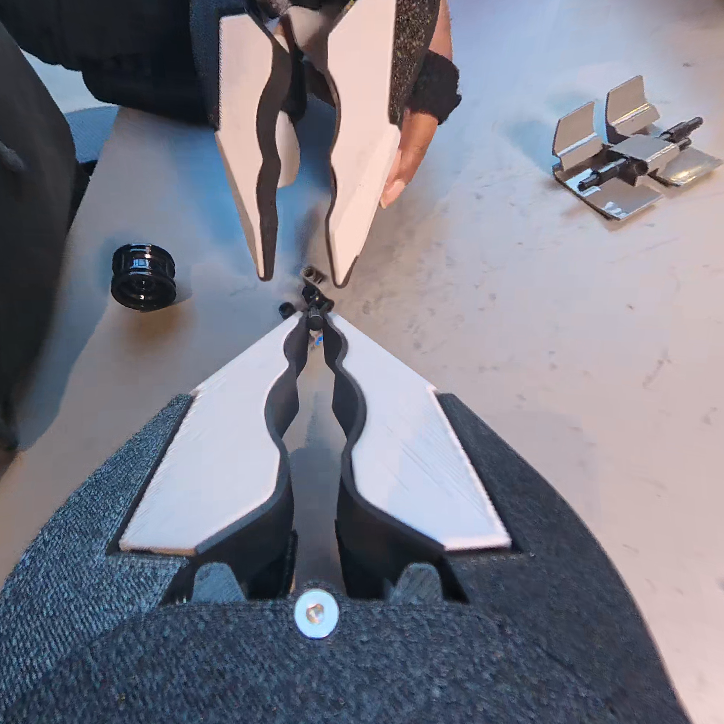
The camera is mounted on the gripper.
Input: camera to the surface at x=651, y=614 longer than camera to the surface at x=427, y=217? (yes/no)
Output: no
Input: Estimate the distance from the camera to the surface at x=230, y=98. Report lengths in millimetres. Leave out the unit.
Output: 156
Input: What's the straight distance from the surface at x=427, y=217 over to the surface at x=651, y=525 in millimetres? Leave out the unit.
Output: 159
Input: Depth to the surface at x=194, y=377, please. Report lengths in millimetres. Leave out the unit.
Output: 187
